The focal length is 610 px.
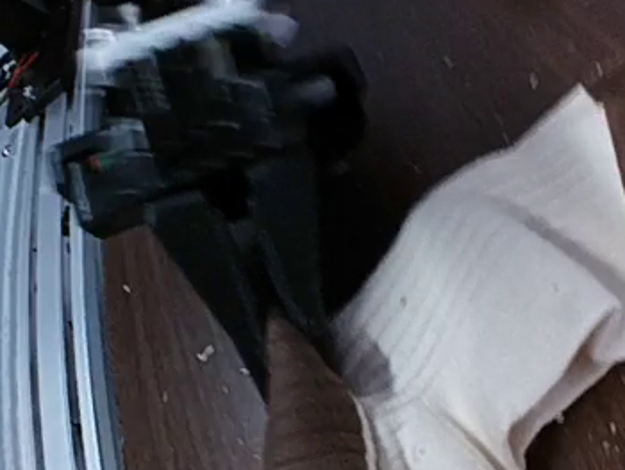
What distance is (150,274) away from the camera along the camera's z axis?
0.917 feet

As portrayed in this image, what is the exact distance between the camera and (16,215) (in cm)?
36.6

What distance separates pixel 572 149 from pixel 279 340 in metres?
0.117

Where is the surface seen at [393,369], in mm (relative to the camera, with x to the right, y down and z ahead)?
(26, 43, 192)

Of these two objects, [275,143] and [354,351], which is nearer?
[275,143]

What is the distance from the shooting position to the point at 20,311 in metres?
0.320

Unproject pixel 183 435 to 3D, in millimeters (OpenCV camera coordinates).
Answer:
(-52, 79, 229)

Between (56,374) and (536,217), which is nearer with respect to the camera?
(536,217)

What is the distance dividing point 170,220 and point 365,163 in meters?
0.099

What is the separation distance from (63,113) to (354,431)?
33.0 cm

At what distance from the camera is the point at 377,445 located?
17.9 cm

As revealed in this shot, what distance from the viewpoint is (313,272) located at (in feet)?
0.604

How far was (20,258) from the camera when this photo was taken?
13.56 inches

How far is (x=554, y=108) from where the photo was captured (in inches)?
8.46

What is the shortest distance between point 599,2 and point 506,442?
0.611 ft

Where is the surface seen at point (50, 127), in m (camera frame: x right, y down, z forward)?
(-0.187, -0.075, 0.401)

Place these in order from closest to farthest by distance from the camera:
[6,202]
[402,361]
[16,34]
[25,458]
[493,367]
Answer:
[493,367] → [402,361] → [25,458] → [6,202] → [16,34]

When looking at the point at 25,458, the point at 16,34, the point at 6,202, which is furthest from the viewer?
the point at 16,34

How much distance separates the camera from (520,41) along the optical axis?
0.238 meters

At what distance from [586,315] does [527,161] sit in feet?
0.213

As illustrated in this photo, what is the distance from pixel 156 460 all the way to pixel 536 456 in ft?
0.485

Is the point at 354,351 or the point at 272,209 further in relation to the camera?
the point at 354,351

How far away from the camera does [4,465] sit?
27.0 cm
